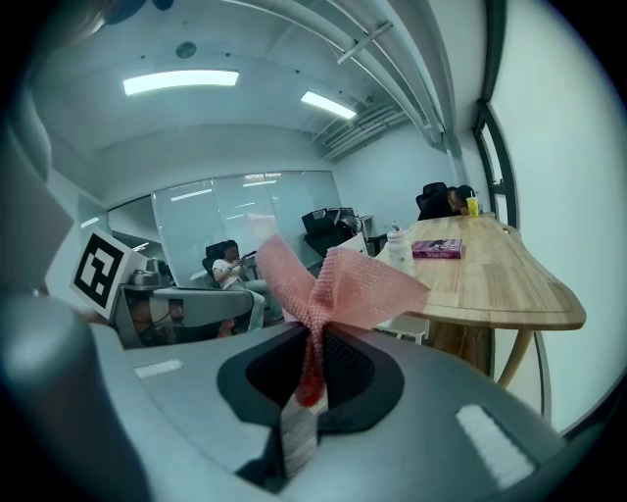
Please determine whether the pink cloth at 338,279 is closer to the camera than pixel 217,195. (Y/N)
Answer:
Y
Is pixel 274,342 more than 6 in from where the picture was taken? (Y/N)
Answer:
N
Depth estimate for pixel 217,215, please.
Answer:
235.1 cm
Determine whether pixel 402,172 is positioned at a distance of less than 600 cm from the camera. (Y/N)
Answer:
Y
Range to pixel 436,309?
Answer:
27.6 cm
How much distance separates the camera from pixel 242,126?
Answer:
251.6 cm
